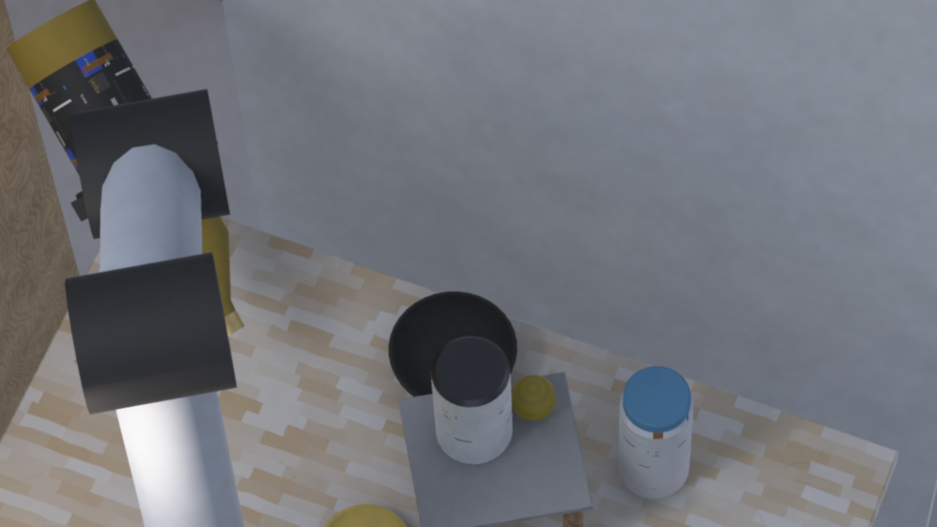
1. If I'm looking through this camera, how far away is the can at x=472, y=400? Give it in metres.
2.82 metres.
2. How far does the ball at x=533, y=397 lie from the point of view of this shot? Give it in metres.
2.91 metres.
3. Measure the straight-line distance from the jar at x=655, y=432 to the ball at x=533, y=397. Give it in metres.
0.11 metres.
